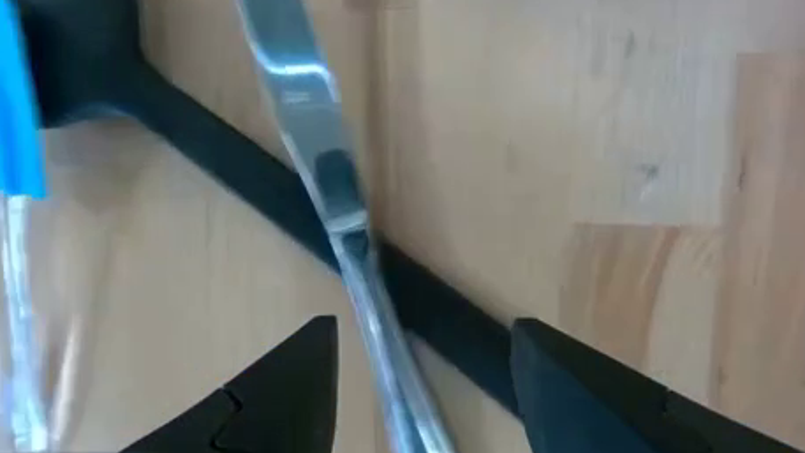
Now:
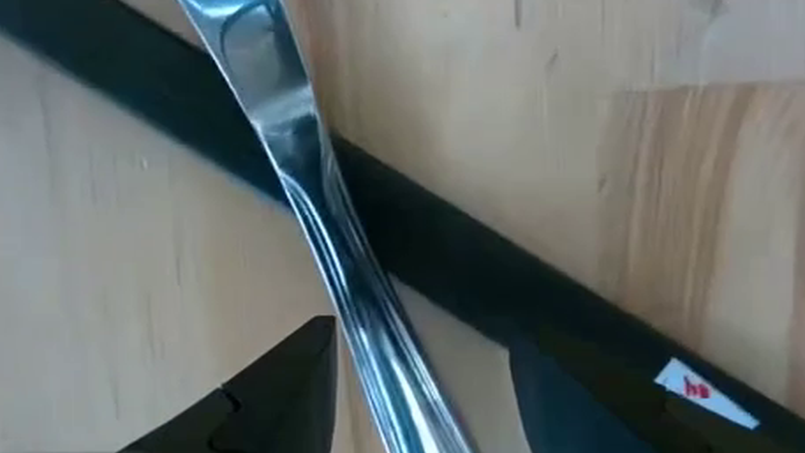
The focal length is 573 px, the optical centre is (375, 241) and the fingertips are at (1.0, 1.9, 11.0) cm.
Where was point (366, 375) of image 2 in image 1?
[391, 405]
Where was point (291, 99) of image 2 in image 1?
[355, 220]
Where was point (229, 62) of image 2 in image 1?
[315, 190]
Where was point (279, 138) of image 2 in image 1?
[341, 238]
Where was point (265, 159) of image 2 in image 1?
[332, 251]
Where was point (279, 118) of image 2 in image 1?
[343, 227]
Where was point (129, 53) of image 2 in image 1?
[265, 185]
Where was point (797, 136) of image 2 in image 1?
[712, 265]
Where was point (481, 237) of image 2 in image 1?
[476, 313]
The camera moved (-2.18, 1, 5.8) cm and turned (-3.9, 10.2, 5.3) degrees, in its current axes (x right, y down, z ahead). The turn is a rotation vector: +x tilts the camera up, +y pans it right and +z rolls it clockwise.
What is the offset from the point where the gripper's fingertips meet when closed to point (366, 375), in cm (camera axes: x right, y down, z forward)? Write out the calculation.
Same point in image 1: (391, 405)
Lens distortion: small
Without the rotation = (391, 405) rotated by (3.9, -10.2, -5.3) degrees = (302, 367)
Shift in x = 302 − 366 = -64 px
Pixels from centre = 302 − 375 = -73 px
Depth = (focal length × move right − pixels from centre × move ahead) / shift = (573 × (-2.18) − (-73) × 5.8) / (-64) = (-1249.14 − (-423.4)) / (-64) = -825.74 / (-64) = 12.9 cm
Right of the camera = (x − centre x) × depth / focal length = (366 − 375) × 12.9 / 573 = -0.2 cm
Down from the camera = (y − centre y) × depth / focal length = (375 − 241) × 12.9 / 573 = 3.0 cm
From the fingertips = (right, down, depth) − fingertips = (-0.2, 3.0, 12.9) − (1.0, 1.9, 11.0) = (-1.2, 1.1, 1.9) cm
Is that point where the fingertips would close? maybe
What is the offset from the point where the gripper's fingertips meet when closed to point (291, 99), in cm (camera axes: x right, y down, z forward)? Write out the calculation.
Same point in image 1: (355, 220)
Lens distortion: small
Without the rotation = (355, 220) rotated by (3.9, -10.2, -5.3) degrees = (247, 187)
Shift in y = 187 − 99 = 88 px
Pixels from centre = 187 − 241 = -54 px
Depth = (focal length × move down − pixels from centre × move ahead) / shift = (573 × 1 − (-54) × 5.8) / 88 = (573 − (-313.2)) / 88 = 886.2 / 88 = 10.1 cm
Right of the camera = (x − centre x) × depth / focal length = (291 − 375) × 10.1 / 573 = -1.5 cm
Down from the camera = (y − centre y) × depth / focal length = (99 − 241) × 10.1 / 573 = -2.5 cm
From the fingertips = (right, down, depth) − fingertips = (-1.5, -2.5, 10.1) − (1.0, 1.9, 11.0) = (-2.5, -4.4, -0.9) cm
Is that point where the fingertips would close? no
